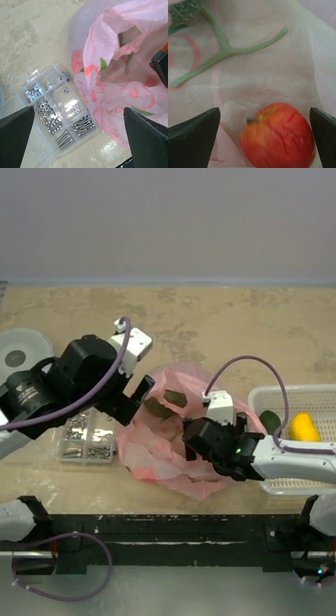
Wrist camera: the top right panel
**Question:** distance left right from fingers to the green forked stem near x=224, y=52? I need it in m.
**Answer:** Left 0.046m

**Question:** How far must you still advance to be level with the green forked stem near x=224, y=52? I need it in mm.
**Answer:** 62mm

